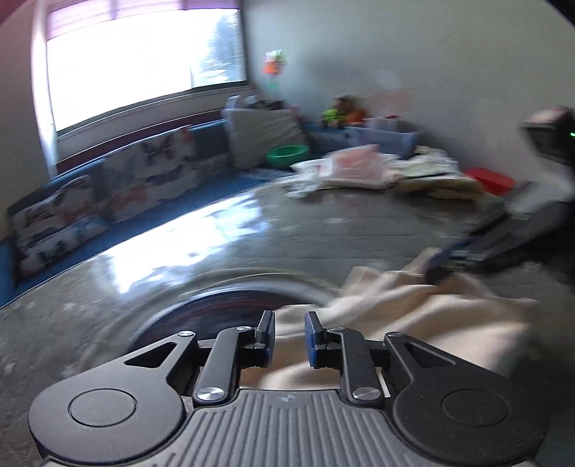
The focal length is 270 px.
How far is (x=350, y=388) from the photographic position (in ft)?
0.20

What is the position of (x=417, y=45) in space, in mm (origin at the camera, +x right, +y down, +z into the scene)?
(828, -1334, 1184)

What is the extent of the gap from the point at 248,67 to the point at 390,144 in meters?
2.02

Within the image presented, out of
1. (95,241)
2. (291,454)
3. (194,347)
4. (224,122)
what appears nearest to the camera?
(291,454)

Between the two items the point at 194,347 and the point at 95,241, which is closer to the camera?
the point at 194,347

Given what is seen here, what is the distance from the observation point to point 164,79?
201.6cm

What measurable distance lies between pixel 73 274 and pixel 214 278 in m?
0.27

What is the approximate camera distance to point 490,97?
1.02 metres

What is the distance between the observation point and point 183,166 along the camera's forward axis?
157.5 centimetres

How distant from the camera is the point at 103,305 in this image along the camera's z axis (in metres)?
0.27

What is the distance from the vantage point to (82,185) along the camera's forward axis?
47.78 inches

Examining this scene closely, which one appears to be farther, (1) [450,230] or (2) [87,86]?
(2) [87,86]

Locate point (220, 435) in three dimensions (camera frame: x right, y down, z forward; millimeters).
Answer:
(-14, 38, 45)

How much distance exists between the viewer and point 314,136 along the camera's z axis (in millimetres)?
1954

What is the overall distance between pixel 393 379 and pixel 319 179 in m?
0.47

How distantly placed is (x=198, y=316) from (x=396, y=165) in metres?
0.52

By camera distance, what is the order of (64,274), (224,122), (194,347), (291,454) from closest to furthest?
(291,454) → (194,347) → (64,274) → (224,122)

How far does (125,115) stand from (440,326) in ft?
8.49

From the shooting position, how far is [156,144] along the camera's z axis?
4.715 feet

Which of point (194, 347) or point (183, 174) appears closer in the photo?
point (194, 347)

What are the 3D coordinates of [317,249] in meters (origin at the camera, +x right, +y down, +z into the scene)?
(0.036, -0.003, 0.337)

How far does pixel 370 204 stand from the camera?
43.6 centimetres

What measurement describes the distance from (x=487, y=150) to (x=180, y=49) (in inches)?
111.17
